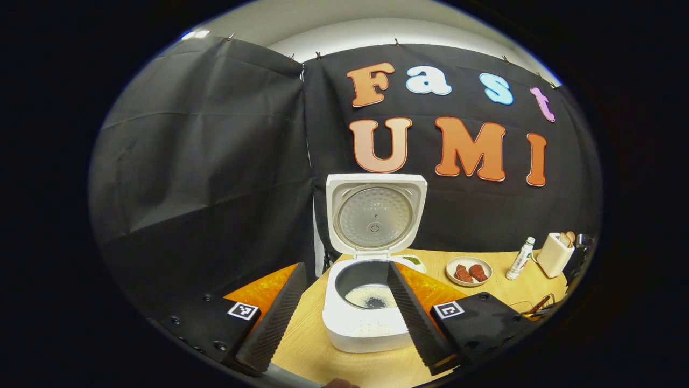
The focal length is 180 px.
Is the point at x=296, y=120 in excess of 200 centimeters from the lens? Yes or no? -> No
What's the camera's distance to the point at x=332, y=295? -> 31.2 centimeters
What is the distance between the point at x=287, y=295 and the point at x=332, y=295, measured point to point? -> 27.0 centimeters
Straight-line distance, the point at x=379, y=289 to the point at x=320, y=281? -> 21.2 centimeters
I'd like to know which is nearer the camera: the point at x=339, y=247 or the point at x=324, y=126. -> The point at x=339, y=247
Of the point at x=287, y=295 and the point at x=379, y=289, which is a longer way from the camera? -> The point at x=379, y=289
